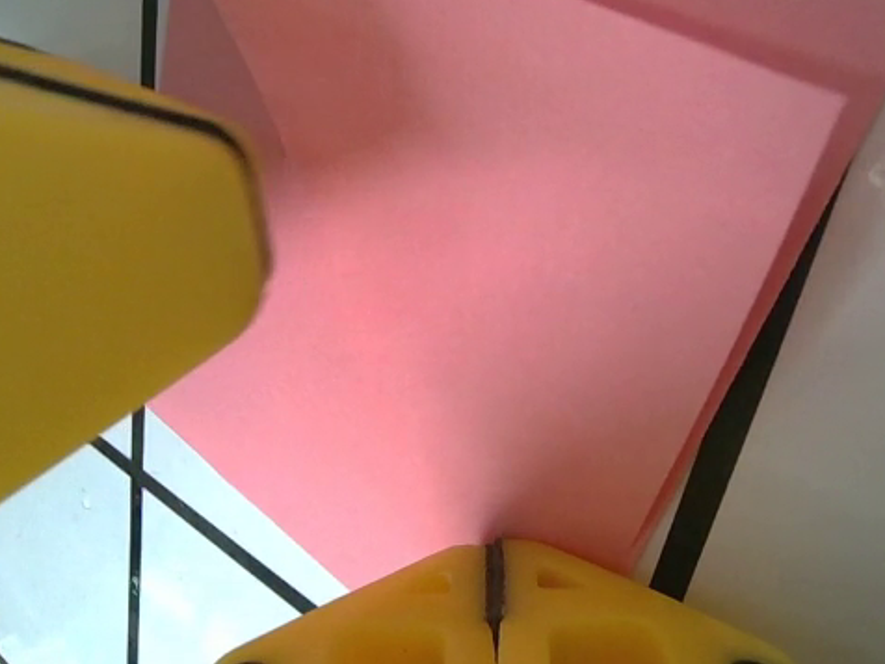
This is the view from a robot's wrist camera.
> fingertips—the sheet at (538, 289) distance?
about 3.9 cm
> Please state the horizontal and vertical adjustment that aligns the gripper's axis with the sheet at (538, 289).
0.4 cm to the right, 3.8 cm up
